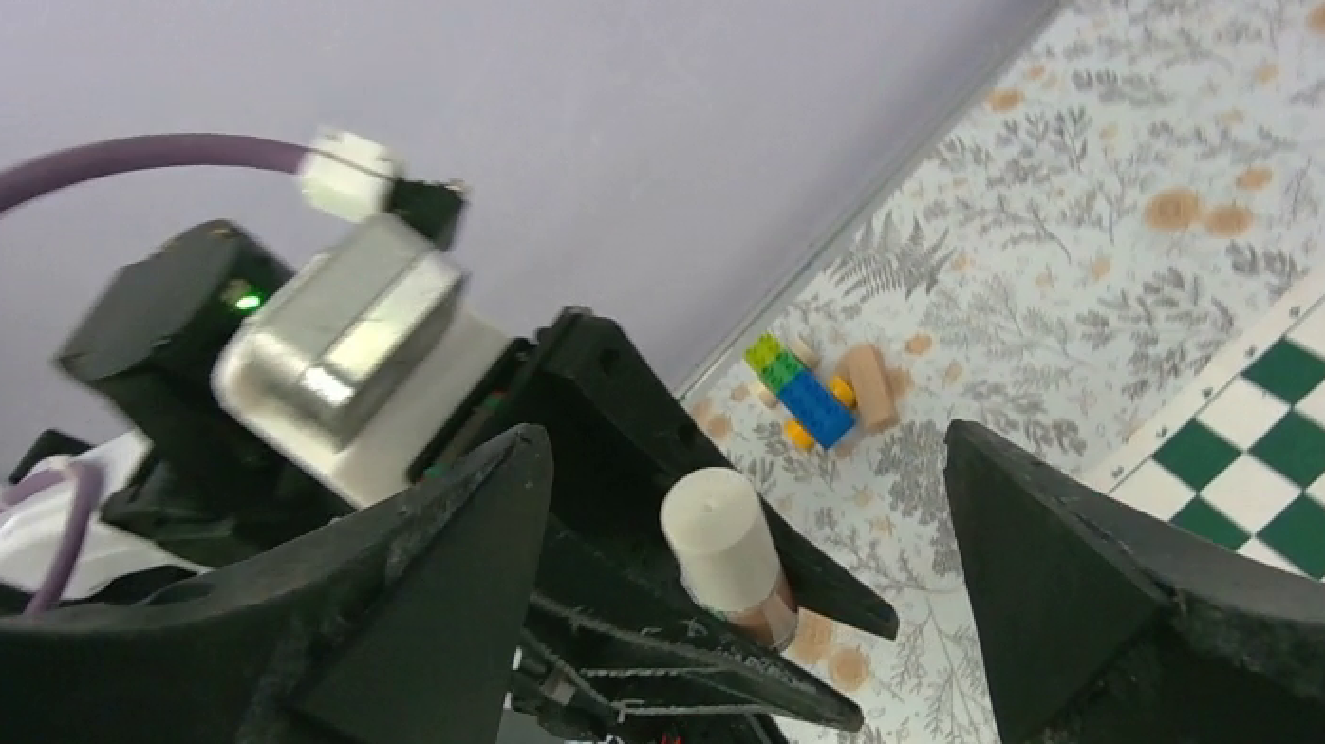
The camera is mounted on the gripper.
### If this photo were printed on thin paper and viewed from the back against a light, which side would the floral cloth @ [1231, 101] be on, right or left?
left

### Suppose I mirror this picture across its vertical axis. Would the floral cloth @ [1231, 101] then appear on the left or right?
left

